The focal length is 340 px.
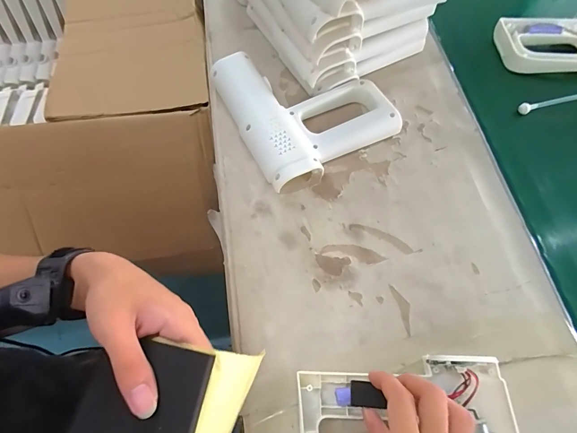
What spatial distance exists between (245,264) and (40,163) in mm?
324

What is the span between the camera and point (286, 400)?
323 mm

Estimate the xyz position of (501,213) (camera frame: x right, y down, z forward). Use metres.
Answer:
(0.246, -0.004, 0.394)

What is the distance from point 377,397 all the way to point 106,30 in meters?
0.662

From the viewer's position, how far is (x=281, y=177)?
0.396 metres

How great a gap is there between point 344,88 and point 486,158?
197 millimetres

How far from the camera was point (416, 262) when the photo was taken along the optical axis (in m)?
0.374

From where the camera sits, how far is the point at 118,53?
577mm

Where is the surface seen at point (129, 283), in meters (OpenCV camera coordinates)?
(-0.126, 0.053, 0.269)

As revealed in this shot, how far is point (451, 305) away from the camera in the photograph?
1.166 ft

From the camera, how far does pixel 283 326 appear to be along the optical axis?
350 mm

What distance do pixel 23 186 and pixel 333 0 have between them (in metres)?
0.470

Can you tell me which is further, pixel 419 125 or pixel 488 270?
pixel 419 125

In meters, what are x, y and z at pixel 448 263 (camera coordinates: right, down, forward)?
(0.175, 0.052, 0.372)

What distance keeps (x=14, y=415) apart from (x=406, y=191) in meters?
0.463

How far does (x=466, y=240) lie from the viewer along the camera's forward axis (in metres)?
0.382

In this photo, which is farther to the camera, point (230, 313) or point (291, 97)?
point (291, 97)

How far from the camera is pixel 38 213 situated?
496 mm

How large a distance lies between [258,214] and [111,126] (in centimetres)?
23.8

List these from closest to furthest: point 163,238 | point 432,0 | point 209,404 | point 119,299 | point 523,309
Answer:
point 209,404, point 119,299, point 523,309, point 432,0, point 163,238

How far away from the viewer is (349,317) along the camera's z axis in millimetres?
354

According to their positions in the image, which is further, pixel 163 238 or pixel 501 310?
pixel 163 238

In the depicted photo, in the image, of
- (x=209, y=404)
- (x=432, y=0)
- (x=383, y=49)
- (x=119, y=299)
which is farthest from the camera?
(x=383, y=49)
